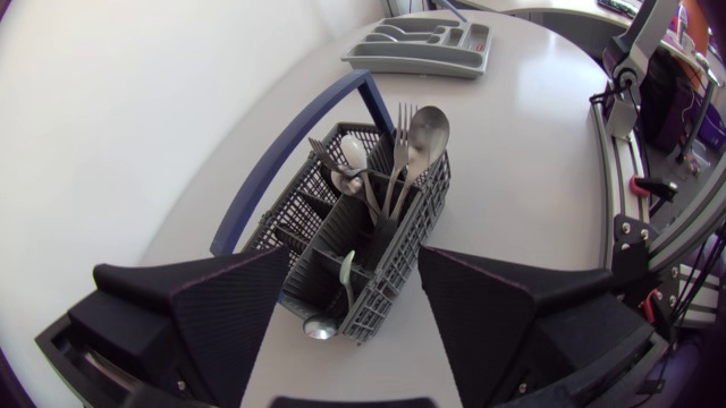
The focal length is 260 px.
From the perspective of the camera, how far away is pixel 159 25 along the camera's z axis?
1.391 ft

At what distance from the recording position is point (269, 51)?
0.742m

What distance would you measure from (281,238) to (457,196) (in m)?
0.245

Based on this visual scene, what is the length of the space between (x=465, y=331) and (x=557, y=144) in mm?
421

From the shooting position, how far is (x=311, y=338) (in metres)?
0.295

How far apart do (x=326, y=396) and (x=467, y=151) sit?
0.413m

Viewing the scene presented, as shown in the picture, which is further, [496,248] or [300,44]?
[300,44]

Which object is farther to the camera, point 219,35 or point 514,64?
point 219,35

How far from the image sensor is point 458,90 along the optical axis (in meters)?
0.479

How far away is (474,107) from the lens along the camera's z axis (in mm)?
437

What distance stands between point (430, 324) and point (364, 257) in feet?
0.379

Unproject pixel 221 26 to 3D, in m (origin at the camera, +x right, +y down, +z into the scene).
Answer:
(-0.381, -0.463, 0.577)

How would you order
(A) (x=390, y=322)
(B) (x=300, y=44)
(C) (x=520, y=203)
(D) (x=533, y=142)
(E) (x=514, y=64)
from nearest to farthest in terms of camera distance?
(A) (x=390, y=322), (C) (x=520, y=203), (D) (x=533, y=142), (E) (x=514, y=64), (B) (x=300, y=44)

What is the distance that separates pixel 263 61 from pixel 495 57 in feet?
2.257

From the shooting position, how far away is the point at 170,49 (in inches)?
18.87

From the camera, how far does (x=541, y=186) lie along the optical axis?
304 mm

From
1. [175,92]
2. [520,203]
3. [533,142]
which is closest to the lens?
[520,203]

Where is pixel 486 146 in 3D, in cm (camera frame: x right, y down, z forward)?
(21.8, -6.2, 37.8)

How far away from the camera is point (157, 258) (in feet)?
1.623

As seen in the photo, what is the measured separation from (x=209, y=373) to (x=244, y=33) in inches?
33.32

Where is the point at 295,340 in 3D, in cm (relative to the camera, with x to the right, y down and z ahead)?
(-7.7, 21.2, 29.8)

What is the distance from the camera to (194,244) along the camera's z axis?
476 mm
